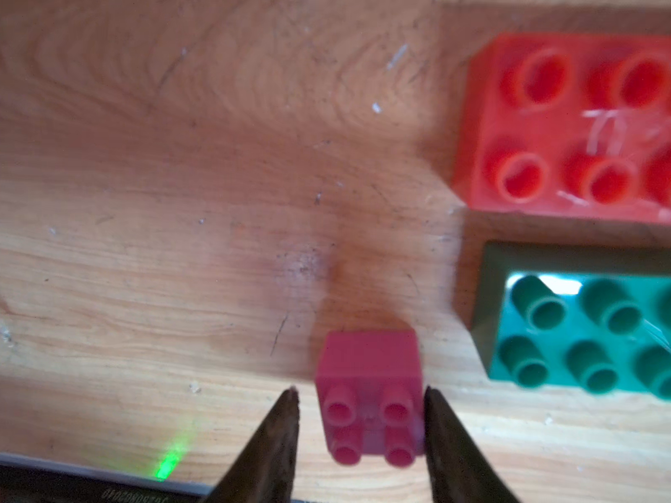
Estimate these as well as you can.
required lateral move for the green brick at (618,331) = Right
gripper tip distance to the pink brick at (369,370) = 2.0 cm
